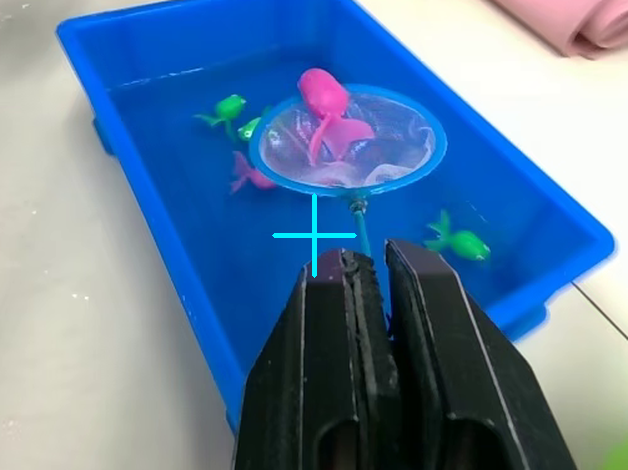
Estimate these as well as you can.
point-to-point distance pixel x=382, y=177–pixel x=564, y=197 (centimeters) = 11.7
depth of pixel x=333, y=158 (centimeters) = 19.7
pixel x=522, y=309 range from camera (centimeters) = 20.3
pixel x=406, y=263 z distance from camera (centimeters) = 7.6
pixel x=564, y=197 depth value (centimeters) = 24.2
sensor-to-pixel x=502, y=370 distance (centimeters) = 6.0
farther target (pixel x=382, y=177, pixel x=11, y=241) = pixel x=11, y=241
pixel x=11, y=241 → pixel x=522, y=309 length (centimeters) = 30.7
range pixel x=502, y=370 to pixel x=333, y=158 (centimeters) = 14.5
